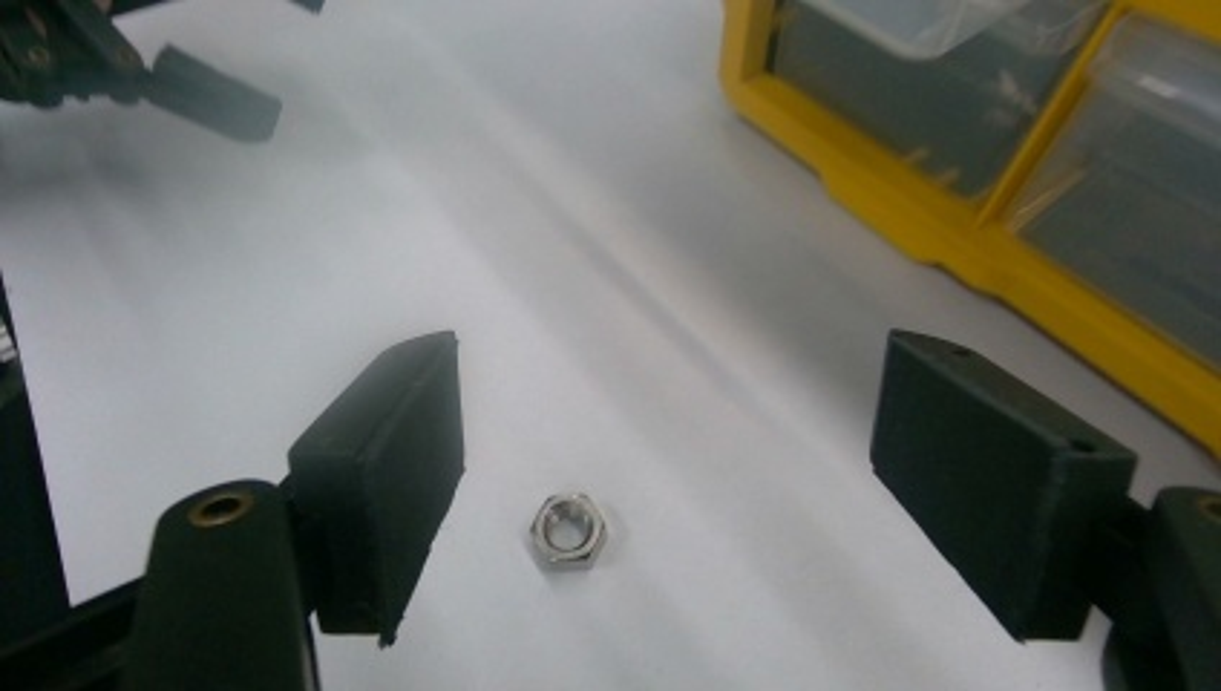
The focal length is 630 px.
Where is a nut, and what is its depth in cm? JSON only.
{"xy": [571, 528], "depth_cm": 20.2}
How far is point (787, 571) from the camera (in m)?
0.19
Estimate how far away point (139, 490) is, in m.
0.21
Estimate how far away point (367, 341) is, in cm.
24.6
